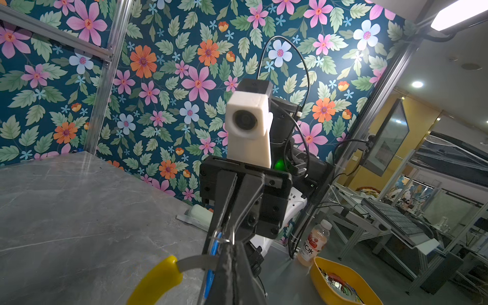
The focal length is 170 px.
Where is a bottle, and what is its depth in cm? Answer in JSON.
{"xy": [314, 244], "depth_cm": 69.2}
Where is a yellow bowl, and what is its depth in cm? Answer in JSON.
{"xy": [348, 274], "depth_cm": 71.5}
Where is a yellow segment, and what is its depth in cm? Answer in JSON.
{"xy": [163, 277], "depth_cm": 11.0}
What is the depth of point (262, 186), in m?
0.169
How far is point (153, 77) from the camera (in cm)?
71.7
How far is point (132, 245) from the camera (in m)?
0.472
